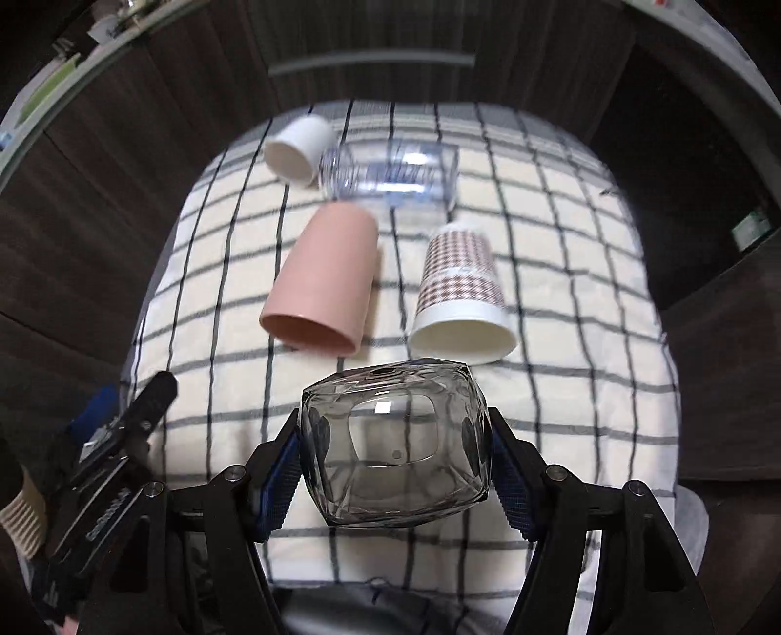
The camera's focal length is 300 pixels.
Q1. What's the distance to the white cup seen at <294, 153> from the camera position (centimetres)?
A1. 25.2

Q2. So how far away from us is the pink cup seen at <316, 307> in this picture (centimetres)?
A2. 17.7

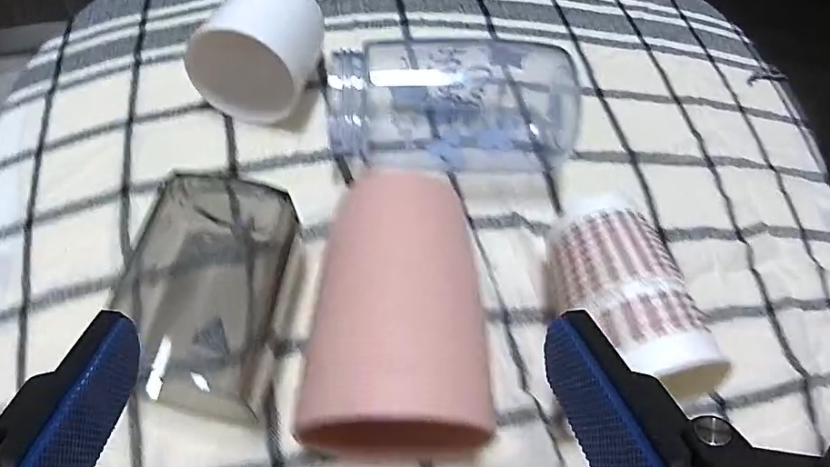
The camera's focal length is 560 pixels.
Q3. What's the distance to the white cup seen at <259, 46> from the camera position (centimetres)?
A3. 27.9

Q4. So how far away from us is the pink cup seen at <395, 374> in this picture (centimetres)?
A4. 16.8

